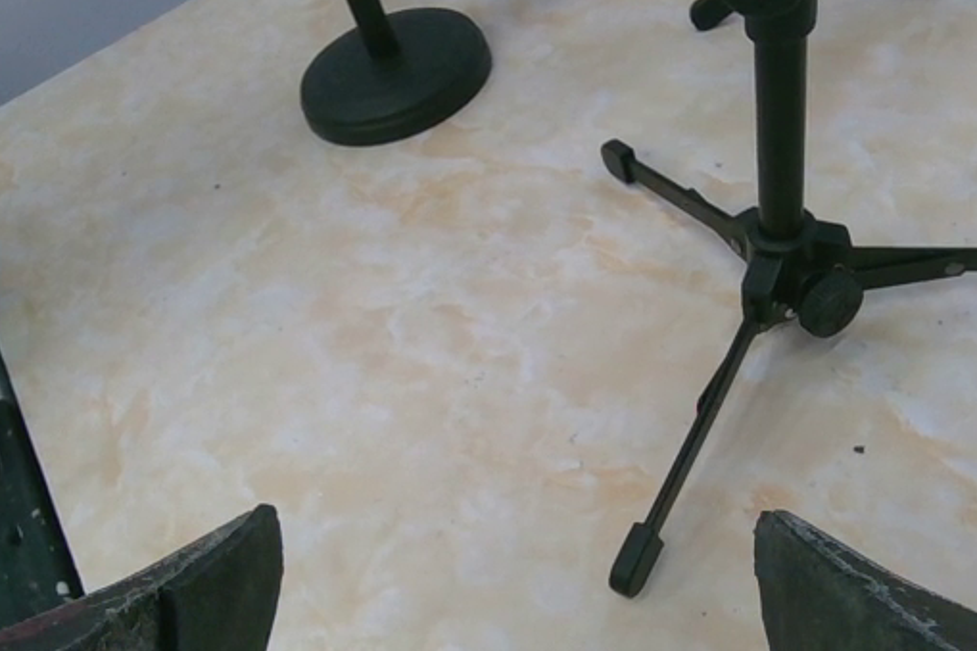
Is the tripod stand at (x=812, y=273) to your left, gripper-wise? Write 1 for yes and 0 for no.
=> 0
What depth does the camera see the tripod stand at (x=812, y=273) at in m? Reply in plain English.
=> The range from the camera to the tripod stand at (x=812, y=273) is 0.272 m.
